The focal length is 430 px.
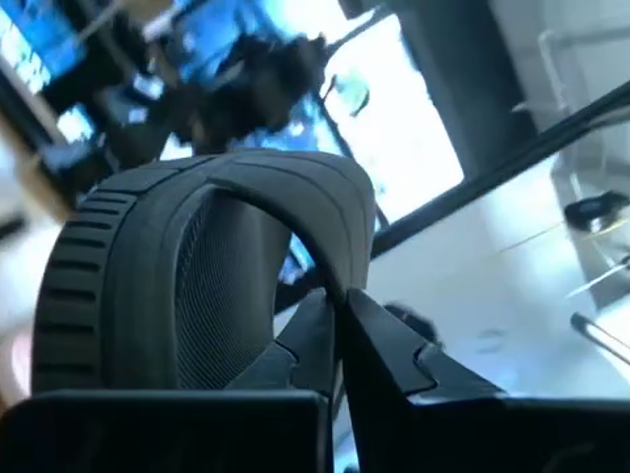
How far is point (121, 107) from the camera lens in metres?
0.922

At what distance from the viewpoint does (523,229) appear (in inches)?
122.29

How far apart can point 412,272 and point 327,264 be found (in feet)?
10.159

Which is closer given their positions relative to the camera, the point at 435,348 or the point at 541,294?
the point at 435,348

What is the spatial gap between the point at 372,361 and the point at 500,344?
3433mm

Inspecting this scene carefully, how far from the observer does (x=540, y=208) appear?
10.176 feet

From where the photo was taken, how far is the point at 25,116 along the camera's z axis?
661 millimetres

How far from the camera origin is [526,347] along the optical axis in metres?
3.154

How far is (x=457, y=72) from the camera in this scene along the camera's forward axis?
3188 millimetres

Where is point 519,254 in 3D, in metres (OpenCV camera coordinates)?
(1.452, 0.127, 3.111)

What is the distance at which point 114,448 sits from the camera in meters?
0.034

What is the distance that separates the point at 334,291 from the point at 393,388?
40 mm

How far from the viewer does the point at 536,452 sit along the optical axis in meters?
0.037

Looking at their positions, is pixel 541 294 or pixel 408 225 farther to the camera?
pixel 541 294

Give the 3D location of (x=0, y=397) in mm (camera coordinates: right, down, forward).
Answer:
(-288, 147, 367)

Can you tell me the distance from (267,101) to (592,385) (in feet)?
12.038

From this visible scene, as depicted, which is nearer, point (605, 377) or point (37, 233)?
point (37, 233)
